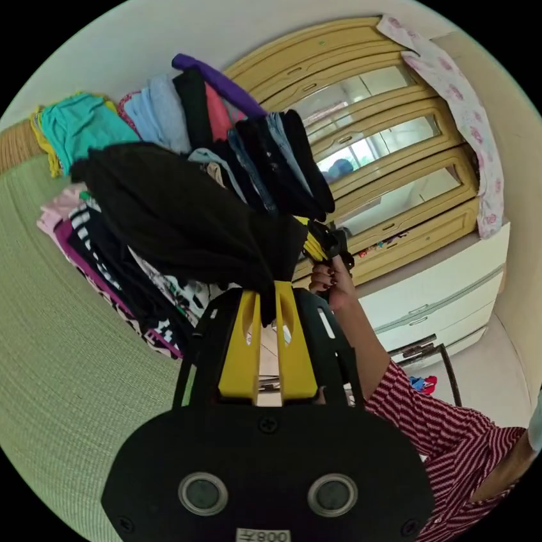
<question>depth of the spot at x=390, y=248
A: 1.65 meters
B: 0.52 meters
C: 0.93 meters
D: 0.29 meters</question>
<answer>A</answer>
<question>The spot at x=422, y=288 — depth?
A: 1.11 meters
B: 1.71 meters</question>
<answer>B</answer>
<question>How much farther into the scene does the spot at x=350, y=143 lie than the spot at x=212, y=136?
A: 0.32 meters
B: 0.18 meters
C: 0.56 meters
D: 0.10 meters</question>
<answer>C</answer>
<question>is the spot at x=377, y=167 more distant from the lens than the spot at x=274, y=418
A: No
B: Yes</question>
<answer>B</answer>
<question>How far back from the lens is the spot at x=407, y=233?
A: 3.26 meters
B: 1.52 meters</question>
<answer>B</answer>
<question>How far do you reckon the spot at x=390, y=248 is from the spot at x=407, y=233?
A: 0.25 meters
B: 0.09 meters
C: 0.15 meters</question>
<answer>A</answer>
